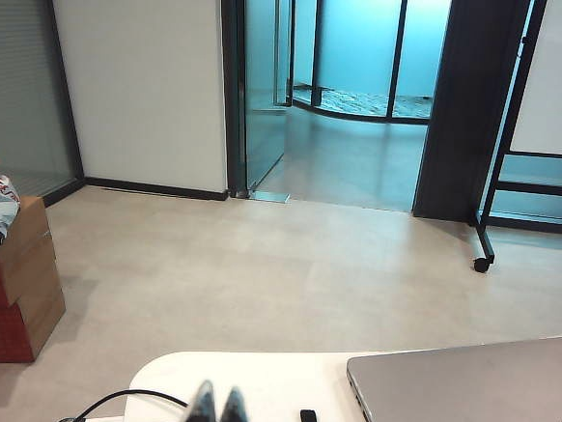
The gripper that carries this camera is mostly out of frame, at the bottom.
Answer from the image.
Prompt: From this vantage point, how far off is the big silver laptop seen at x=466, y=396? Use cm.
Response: 38

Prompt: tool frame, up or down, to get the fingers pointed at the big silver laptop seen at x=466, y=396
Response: down

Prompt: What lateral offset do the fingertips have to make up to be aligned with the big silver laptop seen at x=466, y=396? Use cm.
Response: right by 18

